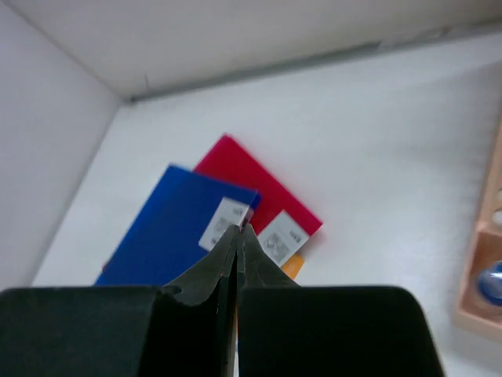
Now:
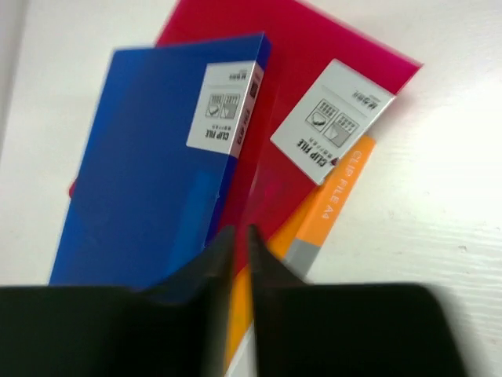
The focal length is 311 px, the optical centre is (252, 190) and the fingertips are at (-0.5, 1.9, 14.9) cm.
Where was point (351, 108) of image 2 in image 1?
[287, 240]
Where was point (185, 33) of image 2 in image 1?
[213, 172]
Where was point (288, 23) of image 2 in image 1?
[266, 185]
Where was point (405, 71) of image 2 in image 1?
[316, 224]
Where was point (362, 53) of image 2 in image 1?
[297, 210]
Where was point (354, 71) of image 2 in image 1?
[292, 219]
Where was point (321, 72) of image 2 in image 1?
[276, 216]
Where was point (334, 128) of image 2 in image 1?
[278, 250]
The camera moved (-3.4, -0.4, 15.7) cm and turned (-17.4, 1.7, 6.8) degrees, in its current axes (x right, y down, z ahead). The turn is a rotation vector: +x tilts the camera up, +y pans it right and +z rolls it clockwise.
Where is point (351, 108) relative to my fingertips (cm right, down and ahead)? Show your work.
Match in image 1: (287, 240)
Lens distortion: small
Corrected for the turn = (287, 240) rotated by (17.4, -1.7, -6.8) degrees = (278, 141)
Parallax in x = 278 - 351 = -73 px
Pixels from centre = 278 - 252 = 26 px
Depth = (focal length · move right - pixels from centre · move ahead) / parallax = (311 · (-3.4) - 26 · 15.7) / (-73) = (-1057.4 - 408.2) / (-73) = -1465.6 / (-73) = 20.1 cm
Right of the camera = (x - centre x) · depth / focal length = (351 - 252) · 20.1 / 311 = 6.4 cm
Down from the camera = (y - centre y) · depth / focal length = (108 - 190) · 20.1 / 311 = -5.3 cm
From the fingertips = (right, down, depth) - fingertips = (6.4, -5.3, 20.1) - (-0.5, 1.9, 14.9) = (6.9, -7.2, 5.2) cm
Between the fingers? no
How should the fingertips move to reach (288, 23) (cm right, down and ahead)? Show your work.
Match in image 1: (266, 185)
Lens distortion: small
Corrected for the turn = (266, 185) rotated by (17.4, -1.7, -6.8) degrees = (251, 86)
Parallax in y = 86 - 23 = 63 px
Pixels from centre = 86 - 190 = -104 px
Depth = (focal length · move down - pixels from centre · move ahead) / parallax = (311 · (-0.4) - (-104) · 15.7) / 63 = (-124.4 - (-1632.8)) / 63 = 1508.4 / 63 = 23.9 cm
Right of the camera = (x - centre x) · depth / focal length = (288 - 252) · 23.9 / 311 = 2.8 cm
Down from the camera = (y - centre y) · depth / focal length = (23 - 190) · 23.9 / 311 = -12.8 cm
From the fingertips = (right, down, depth) - fingertips = (2.8, -12.8, 23.9) - (-0.5, 1.9, 14.9) = (3.3, -14.7, 9.0) cm
Between the fingers? no
